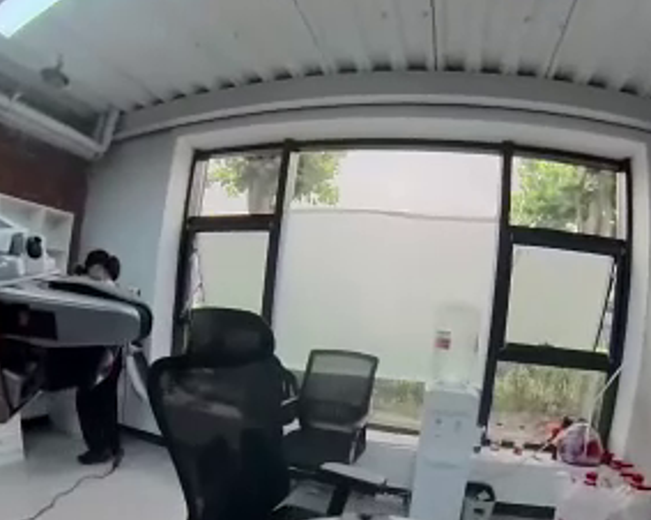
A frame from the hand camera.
Between pixel (343, 153) and pixel (573, 459), which is nearer the lens?
Pixel (573, 459)
Range to pixel (484, 330)? Report lengths in meters.
2.23 m
Distance of pixel (139, 100) from the lens? Report lengths in meters.
3.04 m
closer one? pixel (401, 270) / pixel (228, 203)
Pixel (401, 270)
Give the depth of pixel (353, 300) relative to the camera. Report lengths in meters.
2.62 m
Using depth, how far is pixel (484, 330) from pixel (401, 270)? Report lengths in meters.
0.75 m
